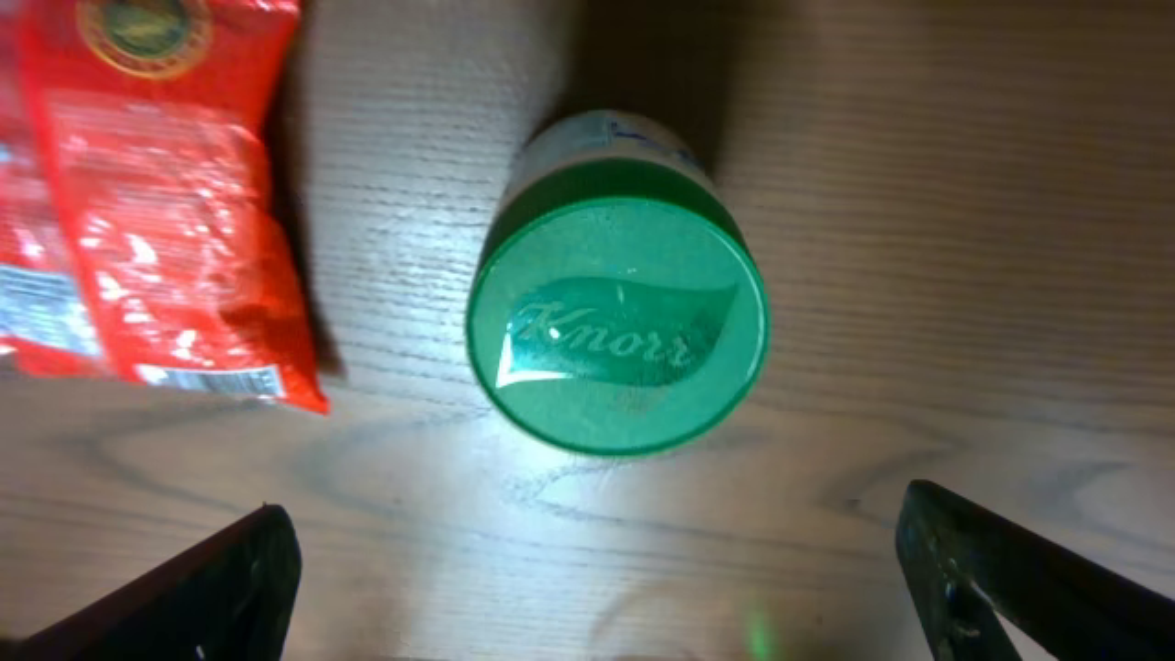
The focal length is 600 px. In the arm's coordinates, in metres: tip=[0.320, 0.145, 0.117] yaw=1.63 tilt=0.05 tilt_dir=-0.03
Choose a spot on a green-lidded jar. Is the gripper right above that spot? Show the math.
Green-lidded jar: pixel (617, 320)
Going straight down, the gripper lands at: (583, 398)
Error right in the image ≈ 0.007 m
Error up in the image ≈ 0.019 m
Image right, in the arm's axes = (cos(yaw), sin(yaw)) = (cos(1.63), sin(1.63)) = (-0.059, 0.998)
Image up, in the arm's axes = (-sin(yaw), cos(yaw)) = (-0.998, -0.059)
Move = error right × image right + error up × image up = 0.007 × (-0.059, 0.998) + 0.019 × (-0.998, -0.059) = (-0.019, 0.006) m
New position = tip + move = (0.320, 0.145) + (-0.019, 0.006) = (0.301, 0.151) m
Distance to move = √((-0.019)² + 0.006²) = 0.01992 m
Lined up (within 0.02 m)? 0.01992 < 0.02, so yes
